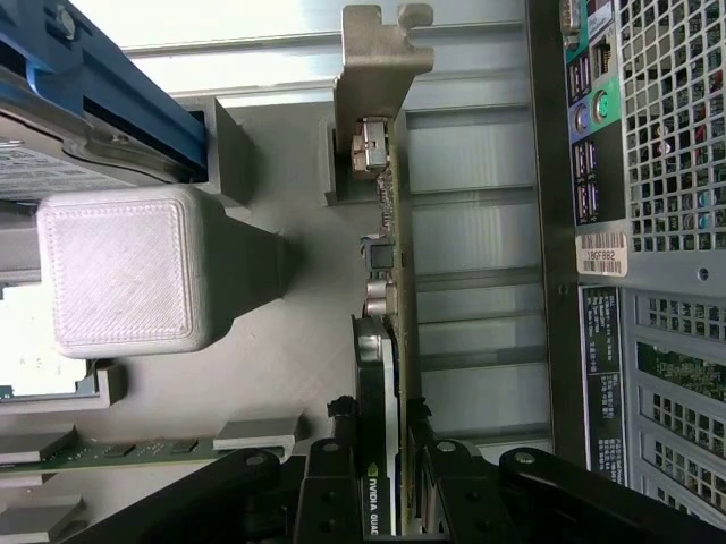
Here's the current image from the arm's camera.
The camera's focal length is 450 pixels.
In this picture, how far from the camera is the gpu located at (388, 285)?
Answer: ~14.5 cm
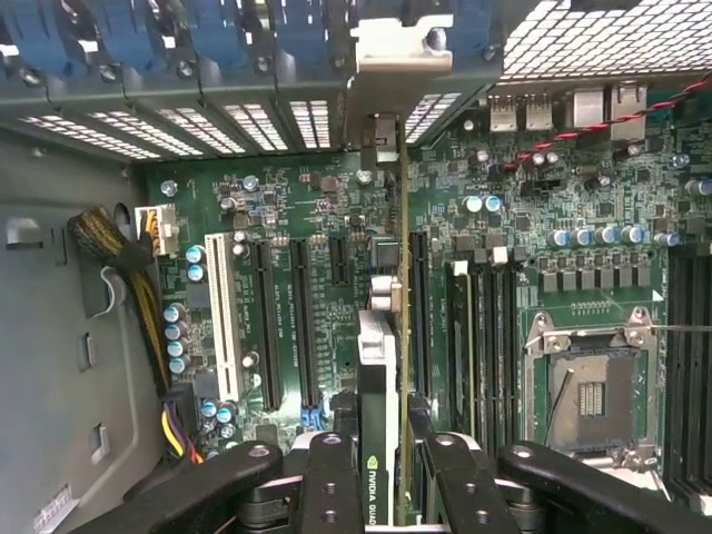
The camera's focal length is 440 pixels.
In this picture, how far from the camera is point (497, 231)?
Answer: ~23.4 cm
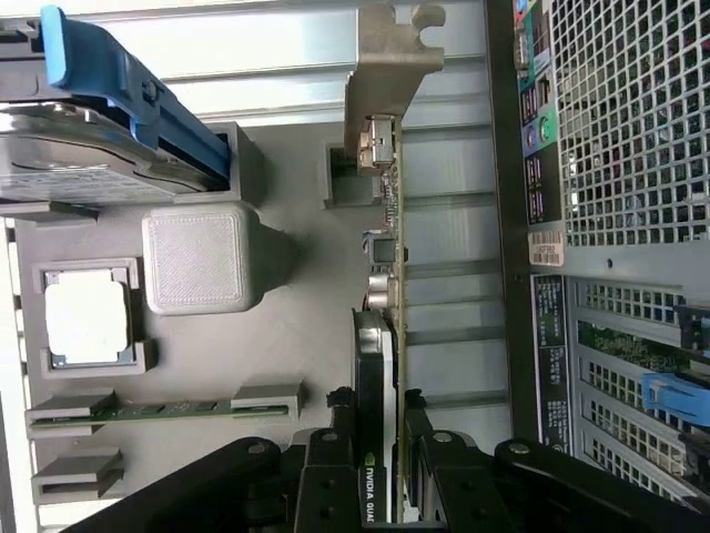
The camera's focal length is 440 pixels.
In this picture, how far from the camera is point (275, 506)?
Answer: ~9.8 cm
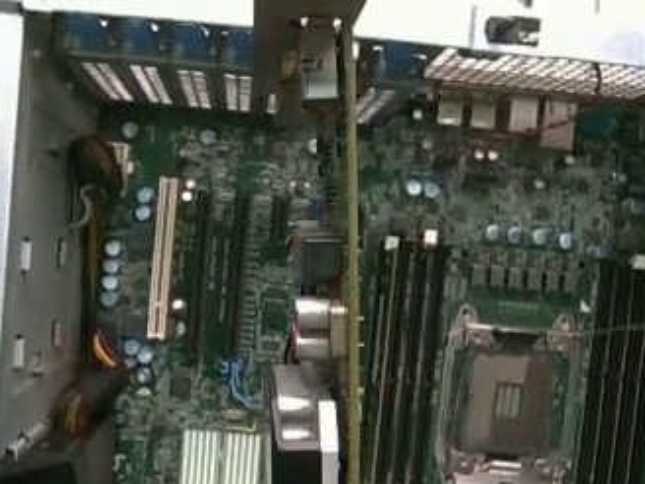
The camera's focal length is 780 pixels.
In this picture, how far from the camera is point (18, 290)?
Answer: ~29.0 cm
